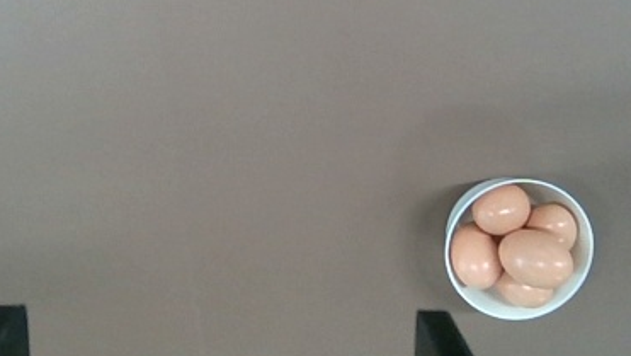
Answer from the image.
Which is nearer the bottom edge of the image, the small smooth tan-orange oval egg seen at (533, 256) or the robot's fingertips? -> The robot's fingertips.
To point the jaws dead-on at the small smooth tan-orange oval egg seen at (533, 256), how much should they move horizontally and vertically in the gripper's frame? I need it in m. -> Right by 0.215 m, down by 0.110 m.
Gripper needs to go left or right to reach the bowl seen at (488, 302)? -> Right.
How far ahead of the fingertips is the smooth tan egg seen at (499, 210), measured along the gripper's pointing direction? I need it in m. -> Approx. 0.348 m.
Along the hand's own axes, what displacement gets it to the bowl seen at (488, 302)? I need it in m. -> Right by 0.193 m, down by 0.161 m, forward by 0.356 m.
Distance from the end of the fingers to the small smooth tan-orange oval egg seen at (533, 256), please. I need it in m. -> Approx. 0.405 m.
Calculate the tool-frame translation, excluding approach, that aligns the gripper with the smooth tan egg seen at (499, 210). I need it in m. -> Right by 0.195 m, down by 0.081 m.
